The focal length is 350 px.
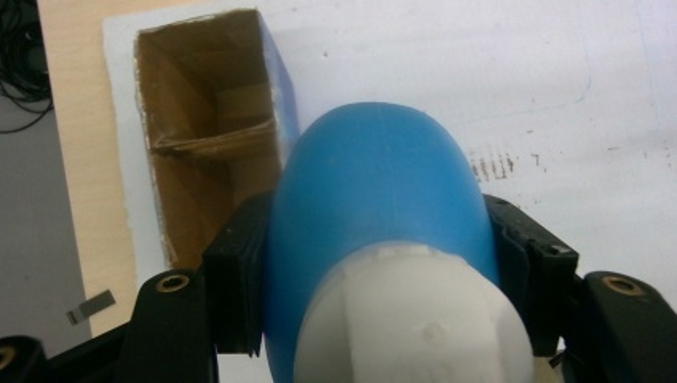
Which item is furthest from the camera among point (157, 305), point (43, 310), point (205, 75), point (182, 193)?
point (43, 310)

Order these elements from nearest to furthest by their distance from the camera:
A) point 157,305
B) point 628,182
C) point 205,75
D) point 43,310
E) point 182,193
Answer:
1. point 157,305
2. point 182,193
3. point 205,75
4. point 628,182
5. point 43,310

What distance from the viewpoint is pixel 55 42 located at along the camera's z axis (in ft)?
1.491

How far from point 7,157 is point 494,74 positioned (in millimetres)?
1439

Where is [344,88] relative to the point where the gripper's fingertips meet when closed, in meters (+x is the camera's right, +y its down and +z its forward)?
(-0.003, -0.137, 0.319)

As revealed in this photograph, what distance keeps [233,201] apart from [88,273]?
8.93 inches

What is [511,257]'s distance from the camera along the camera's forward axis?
0.081 metres

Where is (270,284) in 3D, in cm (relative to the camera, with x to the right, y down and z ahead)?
(-1.6, 2.1, 8.0)

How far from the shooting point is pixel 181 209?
297 mm

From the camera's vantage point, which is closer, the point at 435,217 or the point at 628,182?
the point at 435,217

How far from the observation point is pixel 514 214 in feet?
0.299

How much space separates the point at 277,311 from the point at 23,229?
1444 millimetres

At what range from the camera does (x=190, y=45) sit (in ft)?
1.009

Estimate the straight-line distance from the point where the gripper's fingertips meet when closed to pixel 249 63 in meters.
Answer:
0.306

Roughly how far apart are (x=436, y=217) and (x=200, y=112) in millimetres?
355

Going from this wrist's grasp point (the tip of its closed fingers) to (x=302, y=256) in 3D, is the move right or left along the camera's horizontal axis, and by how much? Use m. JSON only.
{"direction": "left", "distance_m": 0.017}

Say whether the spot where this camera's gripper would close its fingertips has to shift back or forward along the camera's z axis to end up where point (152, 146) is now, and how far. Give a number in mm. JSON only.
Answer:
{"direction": "forward", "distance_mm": 158}

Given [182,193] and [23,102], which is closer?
[182,193]

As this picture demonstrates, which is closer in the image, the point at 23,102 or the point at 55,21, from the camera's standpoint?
the point at 55,21

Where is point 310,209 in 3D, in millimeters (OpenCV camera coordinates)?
(-6, 4, 78)

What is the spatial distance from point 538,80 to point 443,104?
124 millimetres

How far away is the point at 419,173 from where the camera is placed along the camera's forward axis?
8.0cm

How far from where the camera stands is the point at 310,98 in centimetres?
43.2

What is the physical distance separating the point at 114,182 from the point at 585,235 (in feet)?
1.988

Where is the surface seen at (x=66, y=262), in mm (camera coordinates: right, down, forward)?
(-878, 227, 1106)

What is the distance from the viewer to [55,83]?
456 millimetres

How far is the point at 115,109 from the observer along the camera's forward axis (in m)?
0.444
